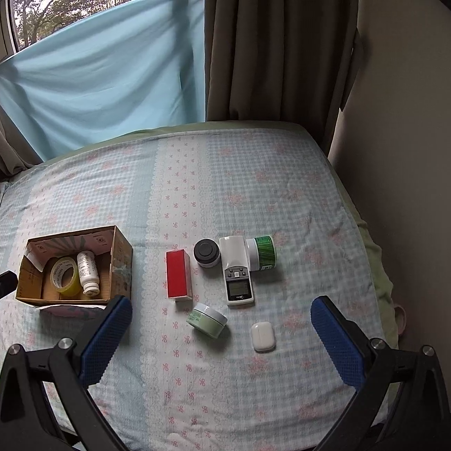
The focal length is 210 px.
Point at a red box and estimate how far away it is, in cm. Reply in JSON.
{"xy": [178, 262], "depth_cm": 44.5}
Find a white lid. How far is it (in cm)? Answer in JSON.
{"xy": [201, 307], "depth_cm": 37.6}
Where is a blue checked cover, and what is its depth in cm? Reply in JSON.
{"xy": [174, 387], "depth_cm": 33.8}
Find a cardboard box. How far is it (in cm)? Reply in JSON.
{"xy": [112, 251], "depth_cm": 39.0}
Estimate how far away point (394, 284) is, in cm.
53.7
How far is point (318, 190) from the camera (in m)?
0.569
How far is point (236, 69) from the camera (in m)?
0.609
